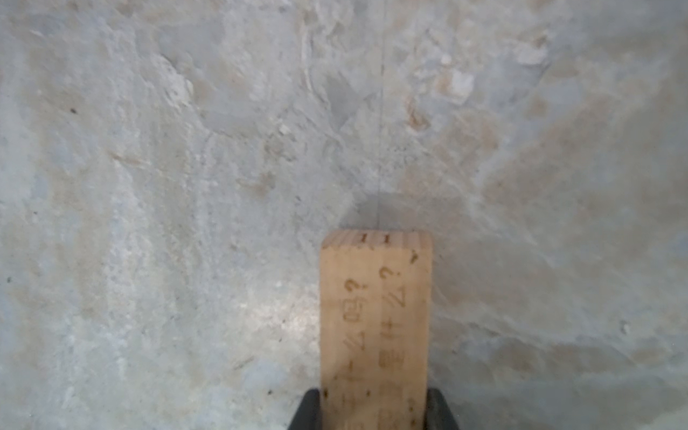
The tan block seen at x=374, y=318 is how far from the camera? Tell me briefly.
Along the camera's viewing axis, the tan block seen at x=374, y=318 is 82 mm out.
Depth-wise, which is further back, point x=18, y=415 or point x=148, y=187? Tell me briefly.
Of point x=18, y=415 and point x=148, y=187, the more distant from the viewpoint is point x=18, y=415.
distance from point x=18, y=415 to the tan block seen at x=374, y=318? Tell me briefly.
The estimated distance from the tan block seen at x=374, y=318 to point x=18, y=415 is 141 mm.
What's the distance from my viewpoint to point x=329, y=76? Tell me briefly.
The camera is separated from point x=329, y=76 by 89 mm.
